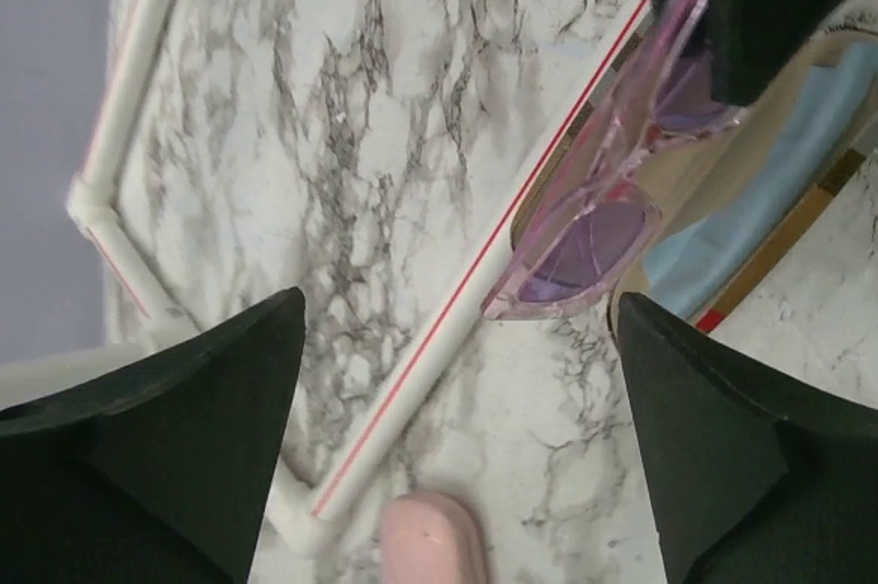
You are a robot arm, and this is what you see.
Estimate how much forward motion is left before the fingertips come level with the light blue cloth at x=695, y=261. I need it in centimetres.
=> 6.9 cm.
Should the hand be moved left or right to match up with the light blue cloth?
=> Right.
